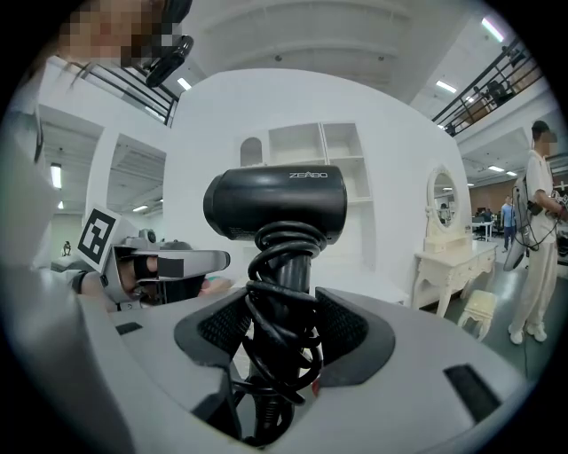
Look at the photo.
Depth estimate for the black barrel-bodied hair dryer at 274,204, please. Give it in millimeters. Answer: 106 millimeters
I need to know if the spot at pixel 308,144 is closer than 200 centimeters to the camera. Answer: yes
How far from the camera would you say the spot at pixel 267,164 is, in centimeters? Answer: 92 centimeters
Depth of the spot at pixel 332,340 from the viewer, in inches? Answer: 3 inches
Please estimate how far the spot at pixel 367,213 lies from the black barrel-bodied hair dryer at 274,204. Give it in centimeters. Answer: 104 centimeters
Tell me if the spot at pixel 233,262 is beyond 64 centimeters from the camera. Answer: yes
